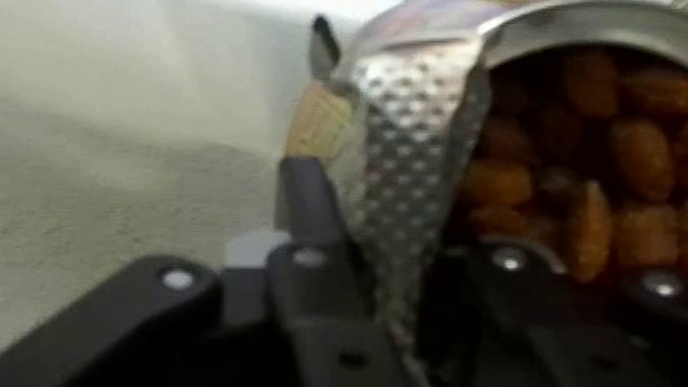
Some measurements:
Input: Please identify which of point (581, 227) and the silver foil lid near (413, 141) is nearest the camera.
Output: The silver foil lid near (413, 141)
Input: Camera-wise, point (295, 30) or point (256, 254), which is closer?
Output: Point (256, 254)
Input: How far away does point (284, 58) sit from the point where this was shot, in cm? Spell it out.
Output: Sixty-seven centimetres
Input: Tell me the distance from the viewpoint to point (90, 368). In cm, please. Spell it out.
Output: Ten centimetres
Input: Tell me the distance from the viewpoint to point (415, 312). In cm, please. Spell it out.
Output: Fifteen centimetres
